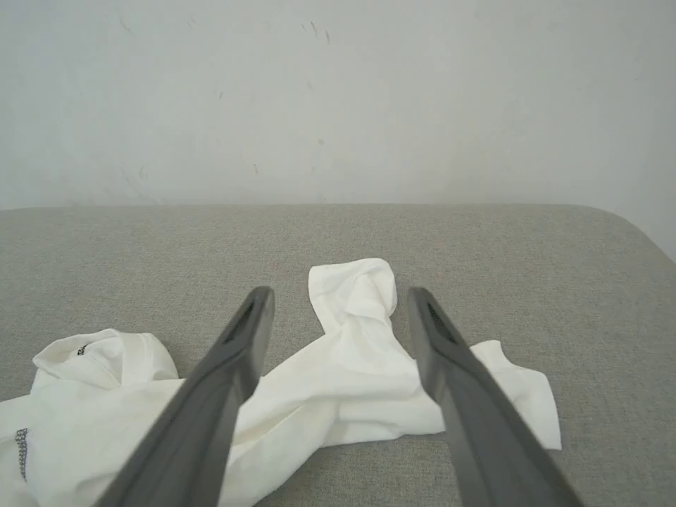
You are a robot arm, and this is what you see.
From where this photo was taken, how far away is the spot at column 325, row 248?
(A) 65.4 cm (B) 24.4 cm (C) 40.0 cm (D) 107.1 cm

(C) 40.0 cm

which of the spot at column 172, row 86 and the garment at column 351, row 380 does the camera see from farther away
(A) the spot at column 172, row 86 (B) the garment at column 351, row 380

(A) the spot at column 172, row 86

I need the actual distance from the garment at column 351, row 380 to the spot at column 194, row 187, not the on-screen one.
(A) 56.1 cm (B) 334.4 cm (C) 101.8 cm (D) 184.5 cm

(A) 56.1 cm

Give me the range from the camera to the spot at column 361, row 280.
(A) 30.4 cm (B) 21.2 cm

(A) 30.4 cm

